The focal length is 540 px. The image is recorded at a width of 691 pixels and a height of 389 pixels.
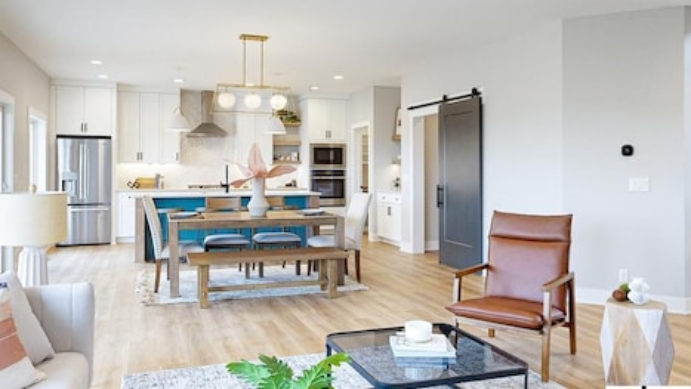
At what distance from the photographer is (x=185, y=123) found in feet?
26.7

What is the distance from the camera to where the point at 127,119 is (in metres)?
9.05

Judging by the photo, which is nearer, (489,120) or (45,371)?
(45,371)

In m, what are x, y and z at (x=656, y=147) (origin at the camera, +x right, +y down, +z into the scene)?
(2.74, -0.42, 4.89)

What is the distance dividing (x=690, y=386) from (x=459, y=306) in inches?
50.3

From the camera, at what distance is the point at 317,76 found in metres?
8.02

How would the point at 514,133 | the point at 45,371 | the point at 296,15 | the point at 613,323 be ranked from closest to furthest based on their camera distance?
the point at 45,371 → the point at 613,323 → the point at 296,15 → the point at 514,133

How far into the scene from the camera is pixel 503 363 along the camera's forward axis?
2.52 metres

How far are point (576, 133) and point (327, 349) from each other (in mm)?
3487

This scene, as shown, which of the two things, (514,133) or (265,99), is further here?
(265,99)

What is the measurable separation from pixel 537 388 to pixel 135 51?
551 centimetres

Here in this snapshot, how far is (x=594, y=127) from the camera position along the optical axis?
506 centimetres

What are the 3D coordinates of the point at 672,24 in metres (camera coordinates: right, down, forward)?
(2.85, -1.49, 4.78)

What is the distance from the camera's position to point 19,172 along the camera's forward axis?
247 inches

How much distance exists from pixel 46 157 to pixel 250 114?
3543mm

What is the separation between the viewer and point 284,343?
382 cm

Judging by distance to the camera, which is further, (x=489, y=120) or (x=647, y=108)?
(x=489, y=120)

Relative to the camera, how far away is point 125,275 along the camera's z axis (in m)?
6.11

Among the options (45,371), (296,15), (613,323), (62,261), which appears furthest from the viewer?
(62,261)

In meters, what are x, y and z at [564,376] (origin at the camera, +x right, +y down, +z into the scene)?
(1.30, 1.08, 3.32)

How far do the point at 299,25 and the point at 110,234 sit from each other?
5.27 m

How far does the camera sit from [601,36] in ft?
16.3

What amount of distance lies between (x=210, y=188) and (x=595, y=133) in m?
6.26
